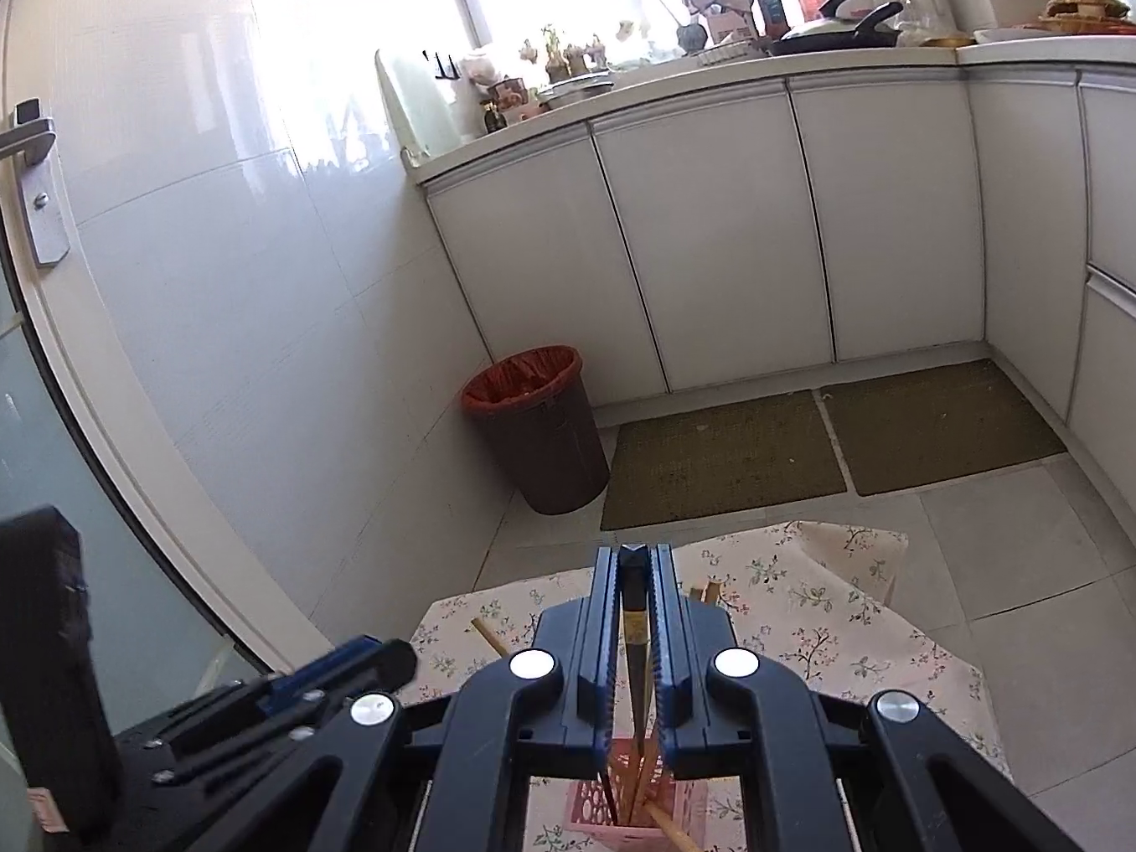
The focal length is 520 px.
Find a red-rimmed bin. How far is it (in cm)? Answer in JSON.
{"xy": [529, 408], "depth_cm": 95.3}
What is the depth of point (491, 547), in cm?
108.8
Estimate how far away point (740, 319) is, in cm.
111.0
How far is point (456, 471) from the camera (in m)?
1.013
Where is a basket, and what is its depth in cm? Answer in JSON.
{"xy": [683, 801], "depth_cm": 26.9}
